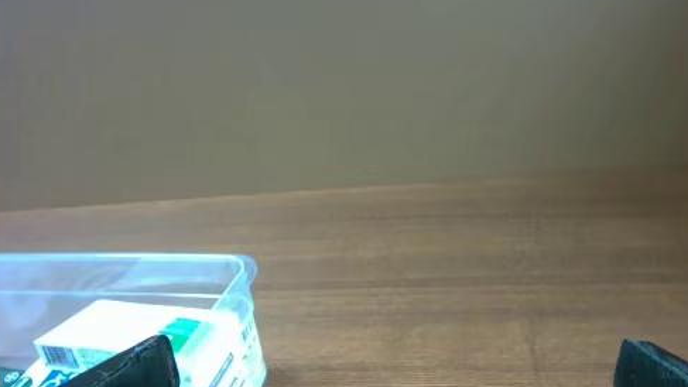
How far would my fingertips travel in a straight line to get to the container seen at 27,291? (in millimeters)
Measured from the fingertips, the container seen at 27,291 is 379 mm away.

